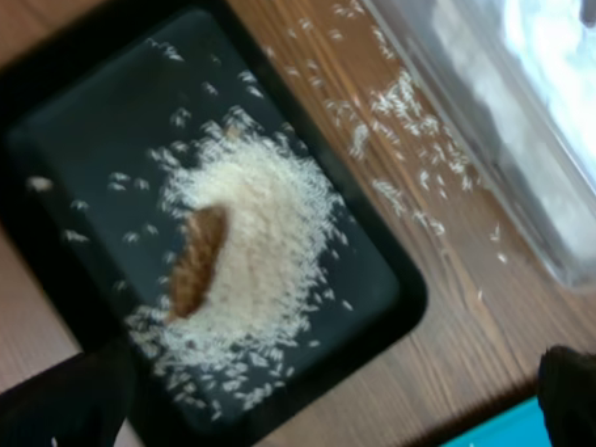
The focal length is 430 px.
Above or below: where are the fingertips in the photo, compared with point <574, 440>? Above
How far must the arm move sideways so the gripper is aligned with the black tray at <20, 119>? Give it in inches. left by 8.5
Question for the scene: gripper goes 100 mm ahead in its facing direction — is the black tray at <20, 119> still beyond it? Yes
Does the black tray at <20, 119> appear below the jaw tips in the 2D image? No
